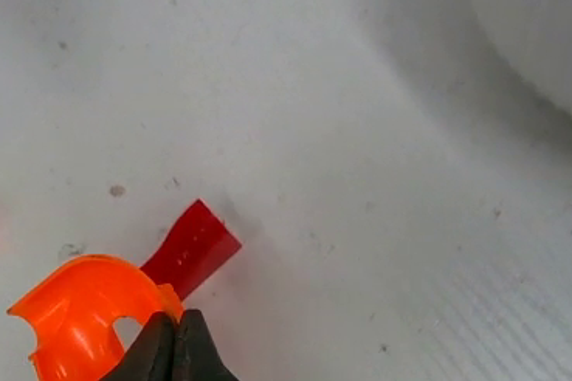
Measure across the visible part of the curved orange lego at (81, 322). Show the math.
Real span ≈ 3.8 cm
Edges: (32, 360), (144, 274)
Span in the image = √((144 − 32)² + (360 − 274)²) = 141 px
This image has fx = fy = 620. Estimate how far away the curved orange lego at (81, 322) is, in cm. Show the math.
Distance from the camera = focal length × real span ÷ span in the image = 620 × 3.8 ÷ 141 = 16.7 cm
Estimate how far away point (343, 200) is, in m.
0.200
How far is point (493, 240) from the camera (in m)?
0.183
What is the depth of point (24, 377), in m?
0.217
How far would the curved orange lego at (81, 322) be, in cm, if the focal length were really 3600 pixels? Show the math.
Distance from the camera = focal length × real span ÷ span in the image = 3600 × 3.8 ÷ 141 = 97.0 cm
